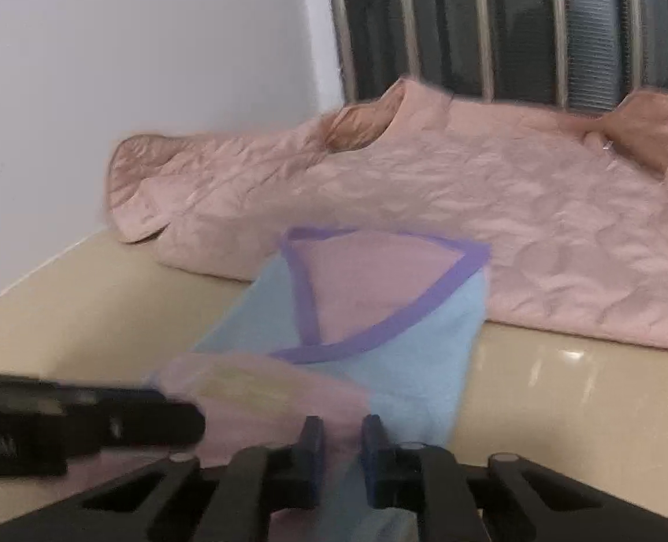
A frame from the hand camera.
Which is nearer to us in this shot, the spot at [608, 509] or the pink quilted jacket at [516, 220]? Tell me briefly.
Should be the spot at [608, 509].
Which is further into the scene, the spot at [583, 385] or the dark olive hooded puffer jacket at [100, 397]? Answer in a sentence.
I don't see the dark olive hooded puffer jacket anywhere in the frame.
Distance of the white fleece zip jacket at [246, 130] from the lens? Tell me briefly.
I don't see a white fleece zip jacket.
